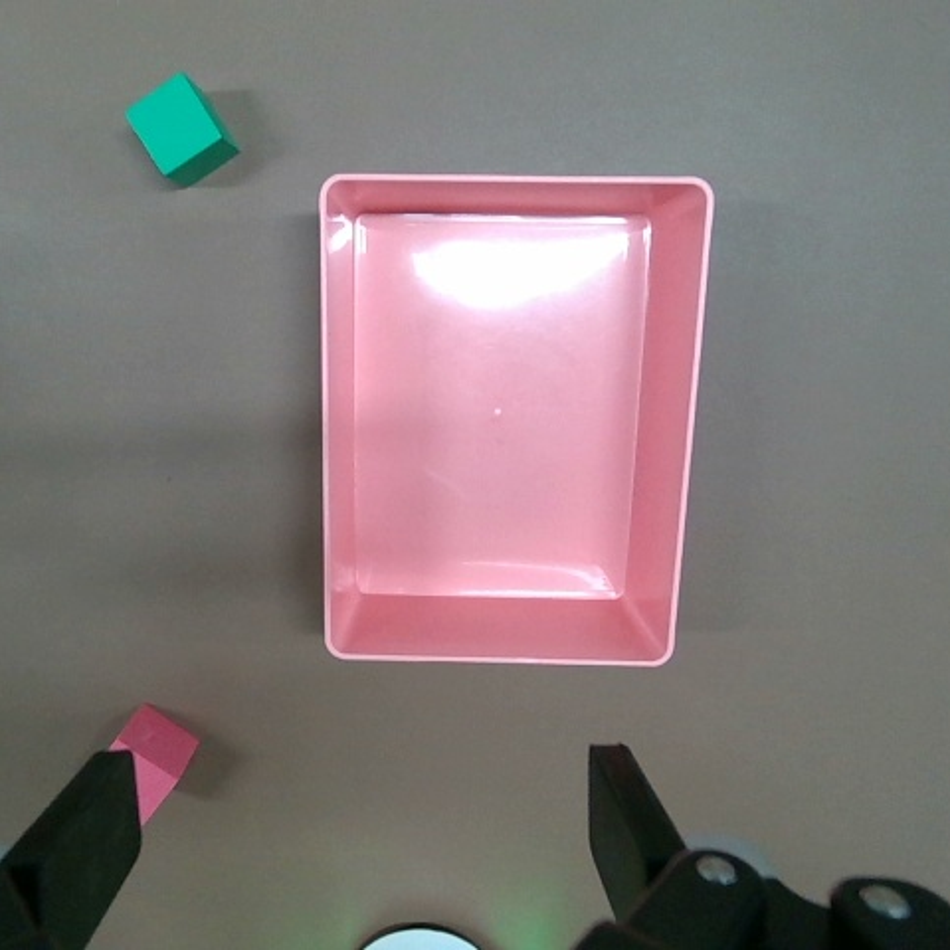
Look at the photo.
Could you work out how far sideways the hand must move to line up with the shallow pink plastic bin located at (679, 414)? Round it. Answer: Right: 19 centimeters.
How far above or below the gripper's pointing line does the shallow pink plastic bin sit in the in-hand camera? Round it. Answer: Up: 6 centimeters.
